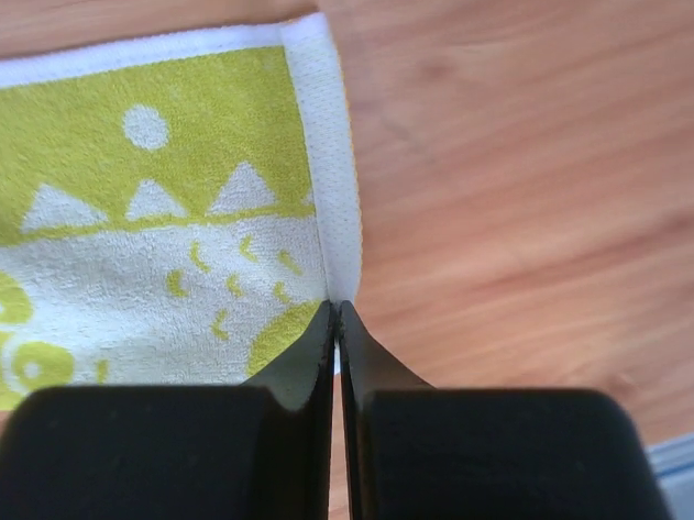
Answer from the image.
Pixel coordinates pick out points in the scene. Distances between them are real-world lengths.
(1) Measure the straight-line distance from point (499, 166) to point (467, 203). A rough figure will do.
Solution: Looks like 0.02m.
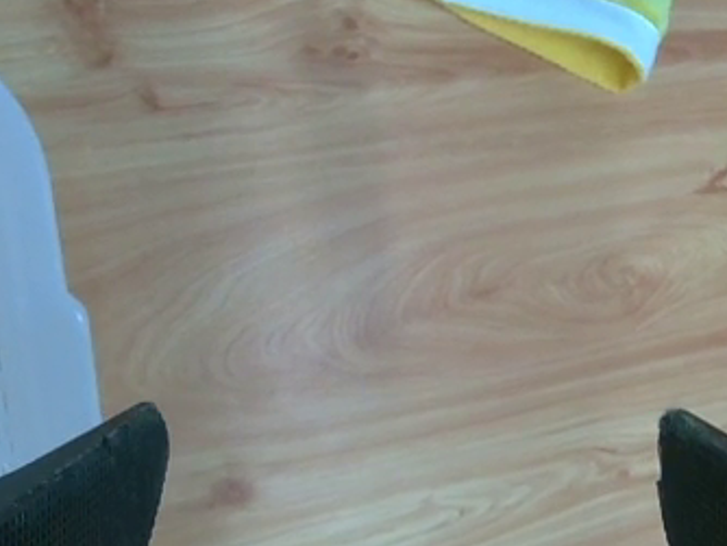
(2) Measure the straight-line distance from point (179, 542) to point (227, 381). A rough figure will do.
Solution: Looks like 0.06m.
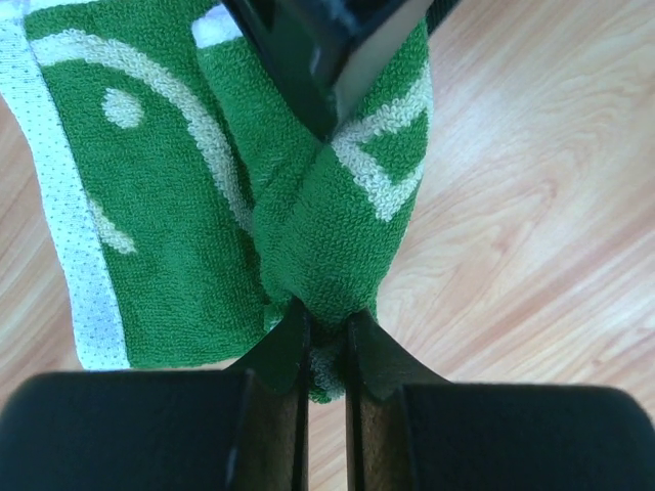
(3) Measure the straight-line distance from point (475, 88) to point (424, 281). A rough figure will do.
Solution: Looks like 0.08m.
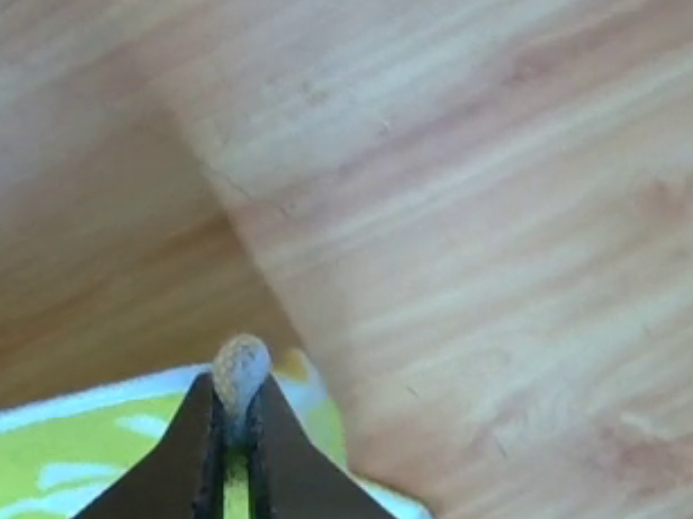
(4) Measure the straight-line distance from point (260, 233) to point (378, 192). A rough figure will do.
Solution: Looks like 0.03m.
